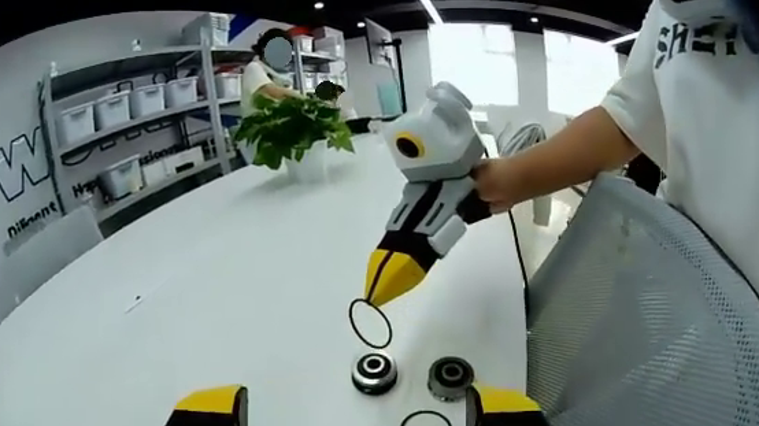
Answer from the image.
Of the small metal wheel at pixel (x=376, y=371) and the green plant, which sits deeper in the scene? Format: JSON Answer: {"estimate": "green plant"}
Estimate the small metal wheel at pixel (x=376, y=371)'s real width, not how big it looks in the image. Measure in metres. Format: JSON Answer: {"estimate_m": 0.040}
what's the real distance the green plant at pixel (x=284, y=128) to the small metal wheel at pixel (x=376, y=371)
Measure in metres. Format: JSON Answer: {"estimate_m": 0.761}
